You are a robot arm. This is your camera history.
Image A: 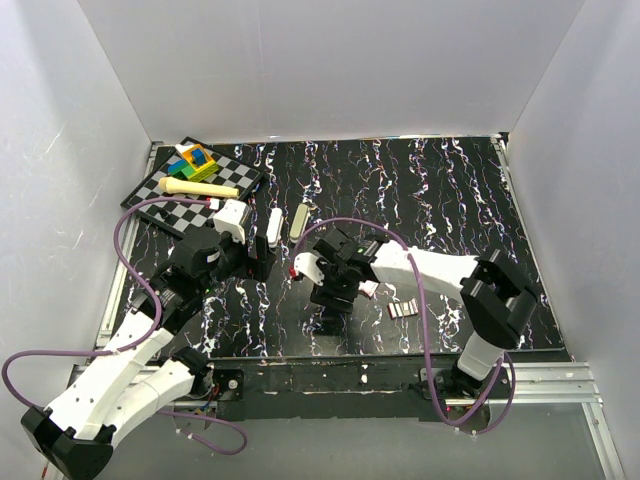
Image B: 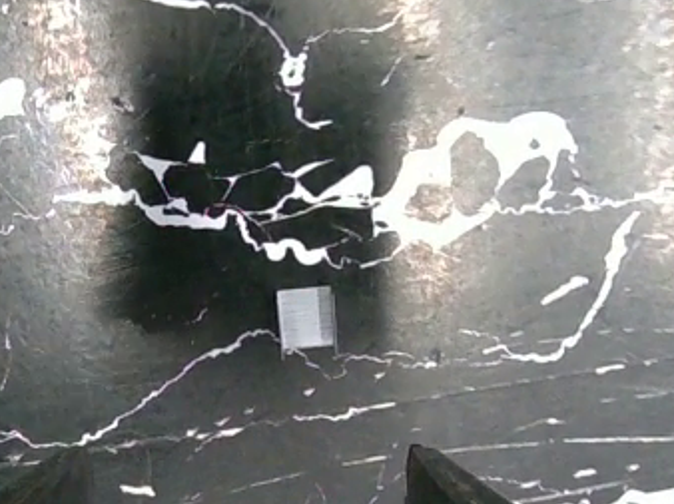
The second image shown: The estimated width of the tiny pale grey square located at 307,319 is 0.013 m.
